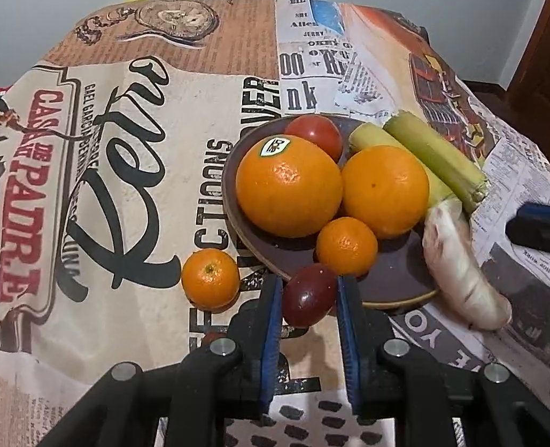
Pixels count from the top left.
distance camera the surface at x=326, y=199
19.0 cm.
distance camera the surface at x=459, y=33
138.1 cm.
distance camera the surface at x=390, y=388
6.8 cm.
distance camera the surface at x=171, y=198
23.5 cm.
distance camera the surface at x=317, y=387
16.0 cm.
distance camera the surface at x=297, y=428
14.5 cm.
